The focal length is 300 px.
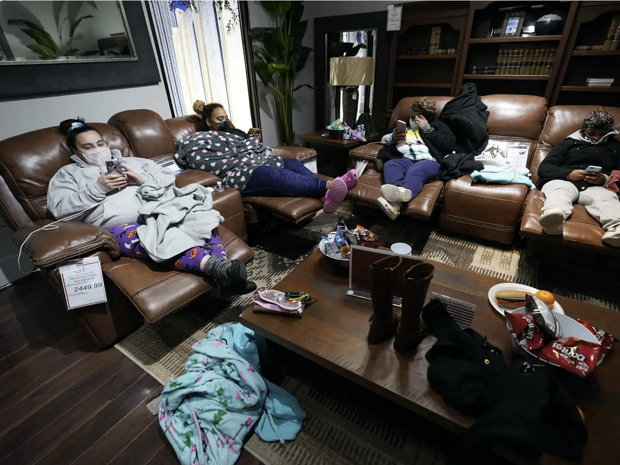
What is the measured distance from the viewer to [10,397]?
1.36 m

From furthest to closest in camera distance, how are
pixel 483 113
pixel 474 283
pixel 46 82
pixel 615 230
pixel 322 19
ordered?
pixel 322 19, pixel 483 113, pixel 46 82, pixel 615 230, pixel 474 283

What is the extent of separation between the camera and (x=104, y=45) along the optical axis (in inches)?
85.4

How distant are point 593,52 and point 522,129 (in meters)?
0.86

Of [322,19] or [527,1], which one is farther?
[322,19]

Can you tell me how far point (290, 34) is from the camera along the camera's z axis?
3.28 metres

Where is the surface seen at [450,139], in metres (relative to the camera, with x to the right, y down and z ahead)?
(1.17, -0.77, 2.43)

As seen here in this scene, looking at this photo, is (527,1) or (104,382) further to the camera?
(527,1)

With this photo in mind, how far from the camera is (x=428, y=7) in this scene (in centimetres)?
289

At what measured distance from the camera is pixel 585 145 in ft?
6.74

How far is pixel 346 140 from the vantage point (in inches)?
121

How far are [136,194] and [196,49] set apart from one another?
5.98ft

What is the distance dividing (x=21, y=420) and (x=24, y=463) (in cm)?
21

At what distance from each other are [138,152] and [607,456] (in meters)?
2.63

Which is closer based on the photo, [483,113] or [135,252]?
[135,252]

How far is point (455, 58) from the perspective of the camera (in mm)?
2972

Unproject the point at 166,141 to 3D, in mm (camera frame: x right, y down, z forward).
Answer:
(-1074, -688, 2314)

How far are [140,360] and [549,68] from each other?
3.85 metres

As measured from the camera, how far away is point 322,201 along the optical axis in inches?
84.1

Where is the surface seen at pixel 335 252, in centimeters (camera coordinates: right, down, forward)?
(12, 9, 138)

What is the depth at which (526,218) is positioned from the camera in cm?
182

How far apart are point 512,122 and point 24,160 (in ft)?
10.9

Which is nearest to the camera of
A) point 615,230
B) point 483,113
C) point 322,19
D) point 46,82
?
point 615,230
